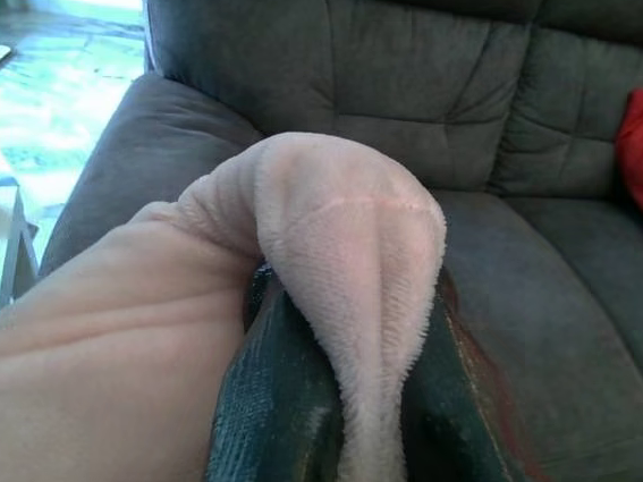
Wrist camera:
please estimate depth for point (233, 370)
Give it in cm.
roughly 6.3 centimetres
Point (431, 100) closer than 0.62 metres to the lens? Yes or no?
no
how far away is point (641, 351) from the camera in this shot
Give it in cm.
roughly 67.6 centimetres
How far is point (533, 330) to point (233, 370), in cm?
roughly 64.1 centimetres
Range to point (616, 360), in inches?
roughly 25.4 inches
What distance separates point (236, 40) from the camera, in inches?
roughly 28.0 inches
